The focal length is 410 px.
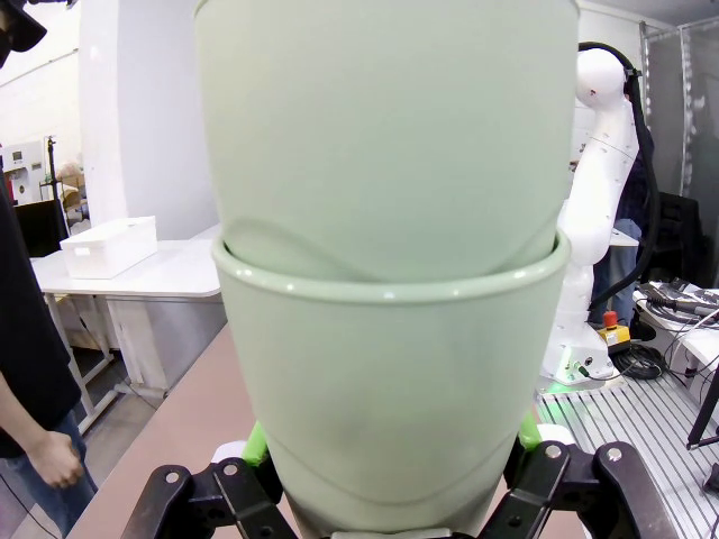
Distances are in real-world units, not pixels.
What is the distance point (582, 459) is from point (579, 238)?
71.6 centimetres

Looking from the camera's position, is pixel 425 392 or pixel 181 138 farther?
pixel 181 138

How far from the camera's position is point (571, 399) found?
0.784 m

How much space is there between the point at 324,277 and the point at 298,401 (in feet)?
0.088

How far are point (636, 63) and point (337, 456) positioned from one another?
174.11 inches

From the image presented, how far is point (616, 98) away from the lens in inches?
24.10

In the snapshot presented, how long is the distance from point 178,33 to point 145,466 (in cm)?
247.2

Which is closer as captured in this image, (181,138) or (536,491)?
(536,491)

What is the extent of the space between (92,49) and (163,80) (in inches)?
20.38

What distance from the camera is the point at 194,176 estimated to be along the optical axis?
2395mm

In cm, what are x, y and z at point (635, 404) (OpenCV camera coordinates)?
(60.5, 28.1, 73.2)

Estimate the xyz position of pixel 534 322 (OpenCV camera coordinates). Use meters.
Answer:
(0.032, 0.008, 0.071)

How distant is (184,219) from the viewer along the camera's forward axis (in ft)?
7.403

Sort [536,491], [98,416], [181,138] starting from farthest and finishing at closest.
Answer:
1. [181,138]
2. [98,416]
3. [536,491]

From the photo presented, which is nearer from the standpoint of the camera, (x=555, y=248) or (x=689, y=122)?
(x=555, y=248)

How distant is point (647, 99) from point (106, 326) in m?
4.895

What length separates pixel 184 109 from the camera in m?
2.219

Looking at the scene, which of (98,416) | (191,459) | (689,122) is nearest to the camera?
(191,459)

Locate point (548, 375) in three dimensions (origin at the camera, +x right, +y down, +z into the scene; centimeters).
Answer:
(43.2, 22.6, 86.1)

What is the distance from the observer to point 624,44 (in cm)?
286.9

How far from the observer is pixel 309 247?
0.209ft

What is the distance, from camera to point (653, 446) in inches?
23.74

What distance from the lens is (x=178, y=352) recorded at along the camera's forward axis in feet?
7.306
